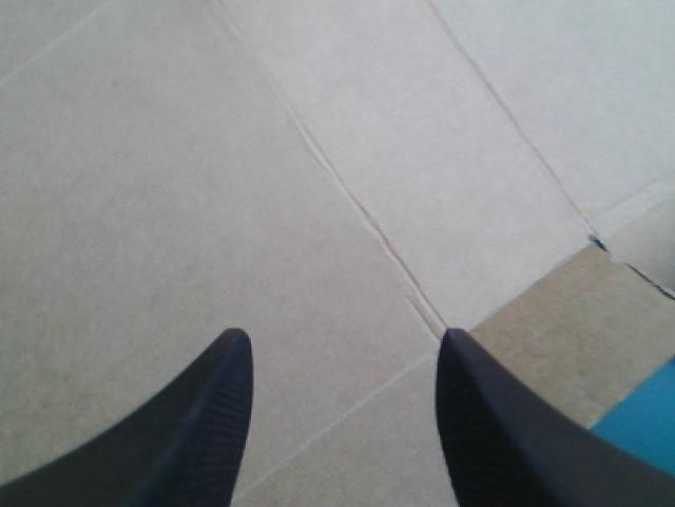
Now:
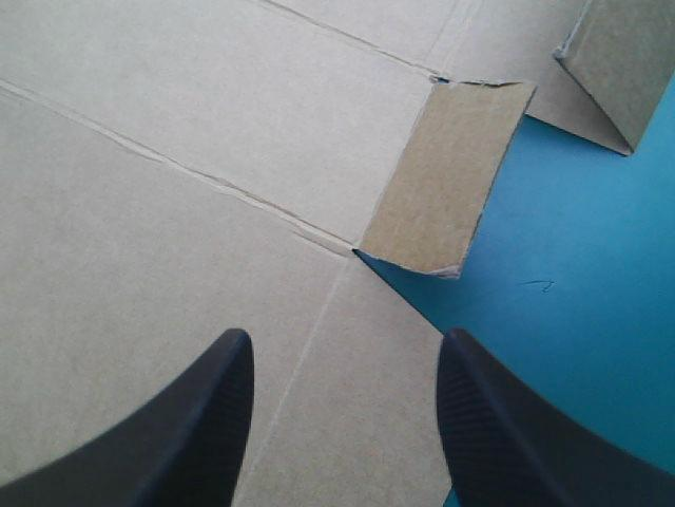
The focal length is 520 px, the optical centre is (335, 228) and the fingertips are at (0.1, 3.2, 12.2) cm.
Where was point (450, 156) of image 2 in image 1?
[597, 326]
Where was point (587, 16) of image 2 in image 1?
out of view
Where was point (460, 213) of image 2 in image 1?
[596, 387]
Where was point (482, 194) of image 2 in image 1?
[629, 386]
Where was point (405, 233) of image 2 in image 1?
[522, 364]
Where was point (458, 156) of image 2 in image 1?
[607, 332]
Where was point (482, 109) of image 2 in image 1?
[647, 306]
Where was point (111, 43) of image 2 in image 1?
[342, 47]
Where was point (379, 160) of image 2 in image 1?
[512, 277]
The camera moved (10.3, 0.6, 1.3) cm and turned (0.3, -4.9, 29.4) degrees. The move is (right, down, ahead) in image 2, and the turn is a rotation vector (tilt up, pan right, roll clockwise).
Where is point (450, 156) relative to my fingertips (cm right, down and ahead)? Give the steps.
Same point in image 1: (597, 326)
Lens distortion: small
Corrected for the turn = (597, 326) rotated by (-0.3, 4.9, -29.4) degrees = (670, 174)
Shift in x = 670 - 450 = 220 px
Pixels from centre = 670 - 335 = 335 px
Depth = (focal length * move right - pixels from centre * move ahead) / shift = (520 * 10.3 - 335 * 1.3) / 220 = (5356 - 435.5) / 220 = 4920.5 / 220 = 22.4 cm
Right of the camera = (x - centre x) * depth / focal length = (450 - 335) * 22.4 / 520 = 5.0 cm
Down from the camera = (y - centre y) * depth / focal length = (156 - 228) * 22.4 / 520 = -3.1 cm
Offset = (right, down, depth) - fingertips = (5.0, -3.1, 22.4) - (0.1, 3.2, 12.2) = (4.9, -6.3, 10.2) cm
Would closing now pinch that exact spot? no
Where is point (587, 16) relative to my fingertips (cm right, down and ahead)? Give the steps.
Same point in image 1: out of view, so can't triangulate
Depth ≈ 19.4 cm
Right of the camera = (x - centre x) * depth / focal length = (587 - 335) * 19.4 / 520 = 9.4 cm
Down from the camera = (y - centre y) * depth / focal length = (16 - 228) * 19.4 / 520 = -7.9 cm
Offset = (right, down, depth) - fingertips = (9.4, -7.9, 19.4) - (0.1, 3.2, 12.2) = (9.3, -11.1, 7.2) cm
Would closing now pinch that exact spot? no
